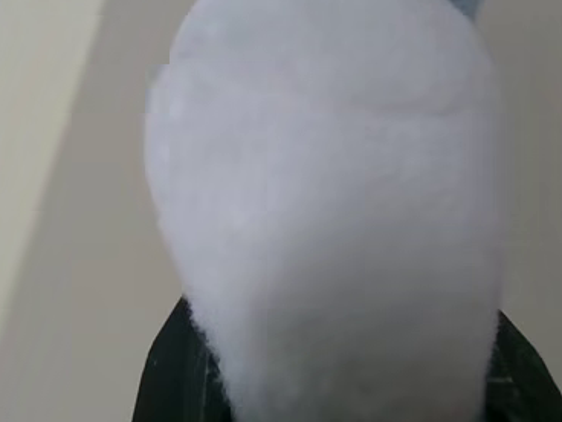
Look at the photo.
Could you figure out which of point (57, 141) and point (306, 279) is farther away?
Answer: point (57, 141)
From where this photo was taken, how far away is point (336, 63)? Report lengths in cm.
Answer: 6.2
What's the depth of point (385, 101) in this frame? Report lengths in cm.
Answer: 6.1
